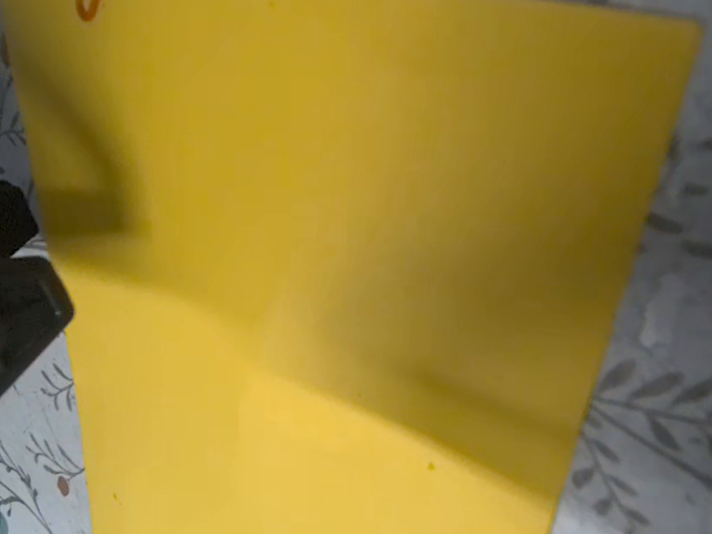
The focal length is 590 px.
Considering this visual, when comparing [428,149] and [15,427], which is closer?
[428,149]

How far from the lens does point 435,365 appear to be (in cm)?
10.2

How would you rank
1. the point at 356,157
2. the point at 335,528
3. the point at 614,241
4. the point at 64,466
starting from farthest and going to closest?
the point at 64,466 → the point at 335,528 → the point at 356,157 → the point at 614,241

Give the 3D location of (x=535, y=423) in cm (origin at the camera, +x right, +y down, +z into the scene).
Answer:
(3.0, 2.4, 9.3)

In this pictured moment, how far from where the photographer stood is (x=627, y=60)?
0.233 ft

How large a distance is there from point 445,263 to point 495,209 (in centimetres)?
1.3

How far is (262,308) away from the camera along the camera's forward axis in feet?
0.410

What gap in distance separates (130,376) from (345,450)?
7.6 centimetres

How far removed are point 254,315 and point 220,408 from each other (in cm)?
3.1

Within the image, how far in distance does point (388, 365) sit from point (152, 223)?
2.66 inches

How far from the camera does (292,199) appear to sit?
0.112 meters

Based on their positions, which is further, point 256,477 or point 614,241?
point 256,477

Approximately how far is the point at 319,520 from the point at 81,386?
96 millimetres

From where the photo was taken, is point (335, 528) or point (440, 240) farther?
point (335, 528)

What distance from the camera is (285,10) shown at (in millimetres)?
101

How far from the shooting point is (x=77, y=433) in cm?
20.4

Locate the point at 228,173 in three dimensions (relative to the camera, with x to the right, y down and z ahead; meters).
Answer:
(-0.025, -0.017, 0.120)

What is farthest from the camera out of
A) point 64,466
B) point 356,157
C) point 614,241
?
point 64,466

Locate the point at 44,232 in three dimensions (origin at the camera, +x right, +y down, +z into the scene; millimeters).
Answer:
(-89, -9, 177)

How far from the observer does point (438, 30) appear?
85 mm

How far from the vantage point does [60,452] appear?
21.8 centimetres

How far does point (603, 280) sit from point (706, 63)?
2.9 centimetres

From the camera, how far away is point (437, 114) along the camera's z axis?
89mm
